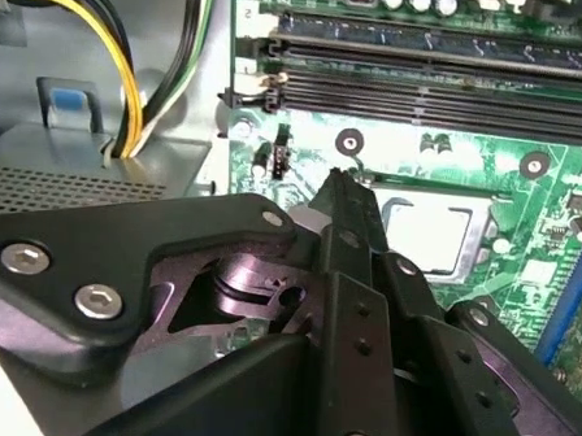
Camera-to-point at <524, 249> range? Round it.
0.23 meters
what depth is the point at <247, 116> at
Round it.
0.21 meters
Need depth of the point at <75, 192> from the camera. Round it.
0.18 meters
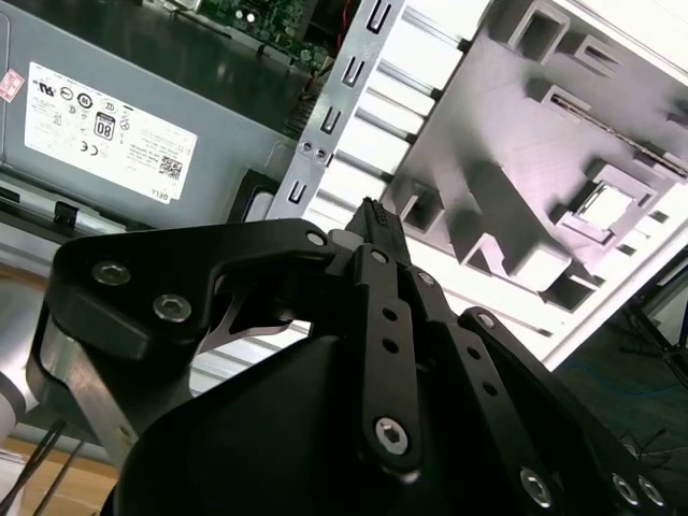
Camera-to-point at <650, 68> range? Round it.
0.32 meters
what depth is the point at <110, 165> at
Round it.
0.21 meters
Need depth of the point at <593, 345> from the camera. Round it.
1.57 meters
